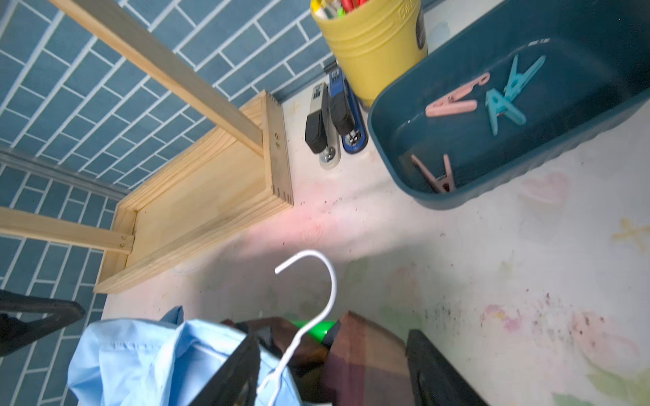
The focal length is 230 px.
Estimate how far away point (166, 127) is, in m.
0.57
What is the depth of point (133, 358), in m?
0.24
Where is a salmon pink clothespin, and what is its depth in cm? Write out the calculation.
Position in the image: (445, 106)
Edges: (455, 89), (467, 112)
Size in the image = √((467 − 455)² + (112 − 89)²) = 26 px
Real size ≈ 3.6 cm
Distance = focal length × real size / size in the image = 230 × 3.6 / 26 = 31.8 cm
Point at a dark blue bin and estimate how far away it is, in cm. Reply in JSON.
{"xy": [587, 89], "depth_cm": 24.1}
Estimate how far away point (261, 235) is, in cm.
41.1
